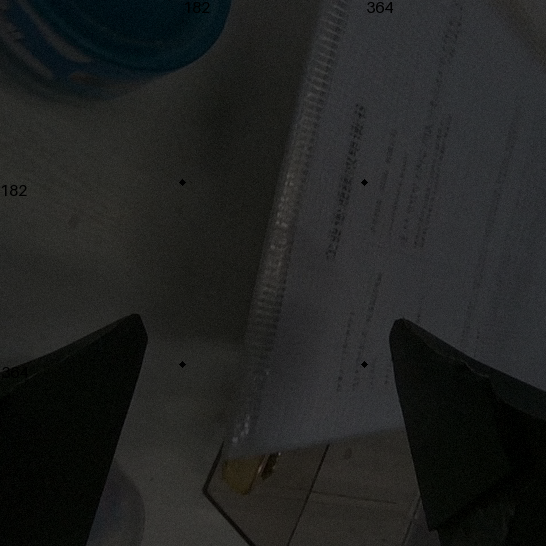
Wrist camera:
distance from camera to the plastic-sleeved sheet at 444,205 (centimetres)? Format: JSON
{"value_cm": 21.9}
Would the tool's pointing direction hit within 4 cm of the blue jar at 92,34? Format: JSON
{"value": false}
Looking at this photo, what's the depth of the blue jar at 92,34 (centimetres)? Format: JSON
{"value_cm": 11.5}
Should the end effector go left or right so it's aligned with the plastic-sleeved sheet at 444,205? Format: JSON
{"value": "right"}
